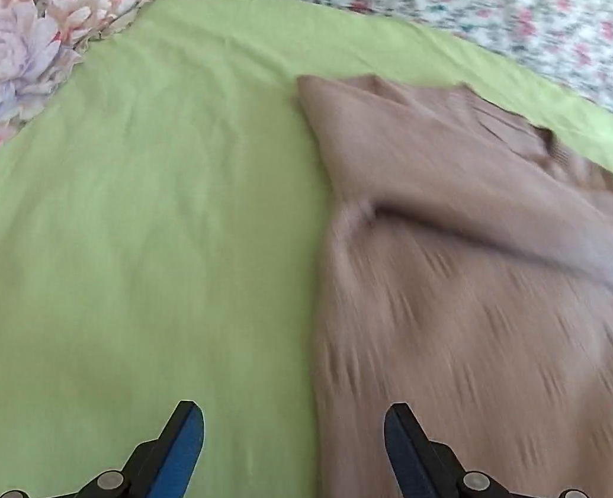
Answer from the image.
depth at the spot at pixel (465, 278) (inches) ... 7.9
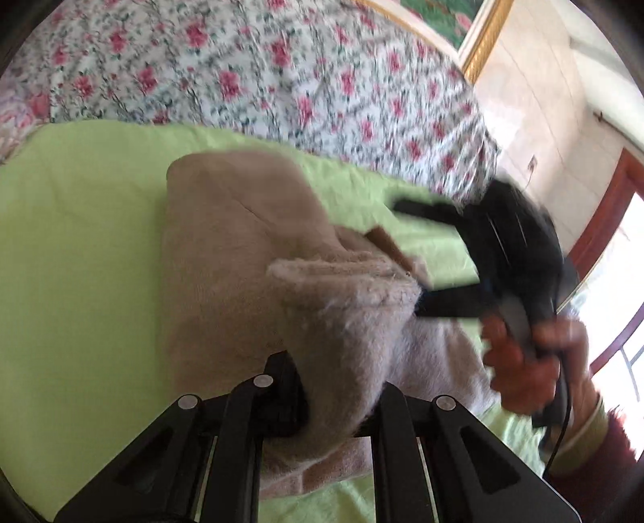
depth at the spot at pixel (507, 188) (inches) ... 4.0
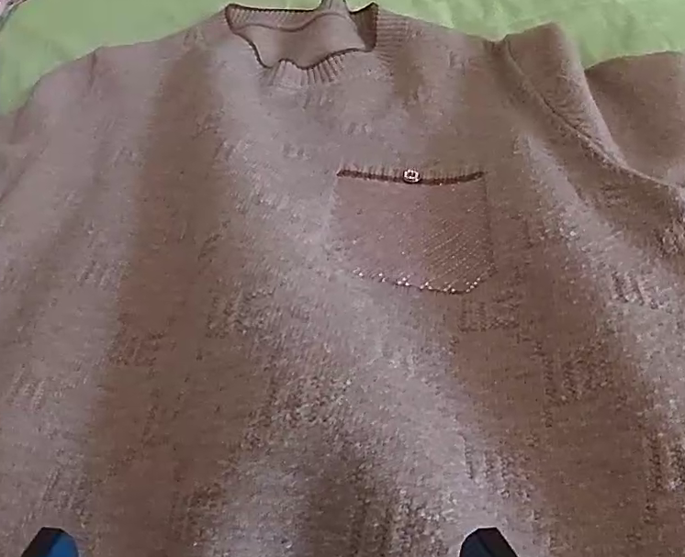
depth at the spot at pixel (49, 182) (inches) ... 13.2
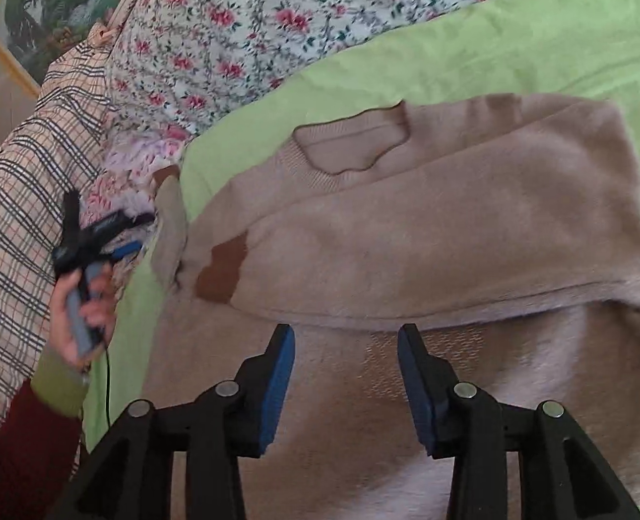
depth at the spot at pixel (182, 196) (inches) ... 22.1
